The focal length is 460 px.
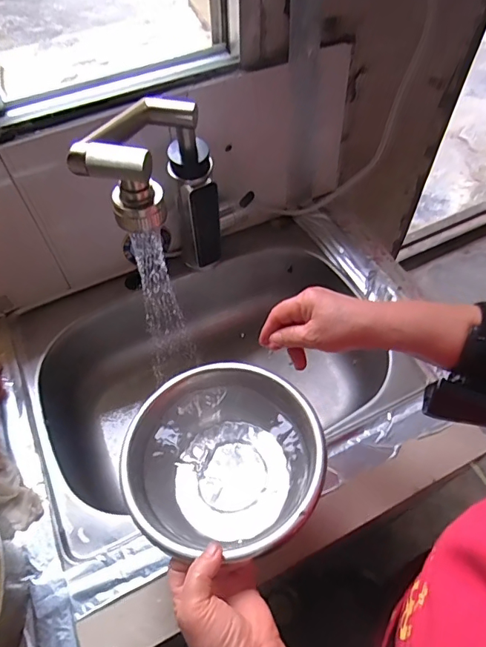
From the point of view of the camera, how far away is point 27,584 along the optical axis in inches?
19.35

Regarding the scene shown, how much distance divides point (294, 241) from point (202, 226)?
217 mm

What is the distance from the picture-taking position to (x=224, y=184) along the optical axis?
2.248ft

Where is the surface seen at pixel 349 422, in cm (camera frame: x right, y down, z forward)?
(13.6, 12.8, 59.3)

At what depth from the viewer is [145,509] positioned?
0.423 m

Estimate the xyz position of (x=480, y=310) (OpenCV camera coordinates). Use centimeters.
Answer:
(19.8, -1.1, 38.6)

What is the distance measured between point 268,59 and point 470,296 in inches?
54.37

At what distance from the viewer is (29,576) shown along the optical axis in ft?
1.625

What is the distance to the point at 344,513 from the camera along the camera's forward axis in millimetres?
523

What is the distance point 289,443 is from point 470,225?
5.365 feet

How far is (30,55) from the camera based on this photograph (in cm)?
67.5

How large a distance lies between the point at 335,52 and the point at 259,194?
0.220 metres

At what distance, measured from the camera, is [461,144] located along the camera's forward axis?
2314 millimetres

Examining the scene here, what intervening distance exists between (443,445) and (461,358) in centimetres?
21.0

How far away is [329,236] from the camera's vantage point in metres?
0.770

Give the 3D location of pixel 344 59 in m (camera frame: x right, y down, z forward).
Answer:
(0.141, -0.367, 0.645)

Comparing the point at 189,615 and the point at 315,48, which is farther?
the point at 315,48

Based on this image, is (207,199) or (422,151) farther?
(422,151)

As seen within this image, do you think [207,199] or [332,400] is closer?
[207,199]

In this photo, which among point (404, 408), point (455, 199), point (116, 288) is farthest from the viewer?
point (455, 199)

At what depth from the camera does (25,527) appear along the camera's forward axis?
52.3 cm

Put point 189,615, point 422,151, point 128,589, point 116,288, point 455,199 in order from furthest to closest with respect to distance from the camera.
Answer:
point 455,199 > point 422,151 > point 116,288 > point 128,589 > point 189,615

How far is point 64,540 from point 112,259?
39.8 centimetres
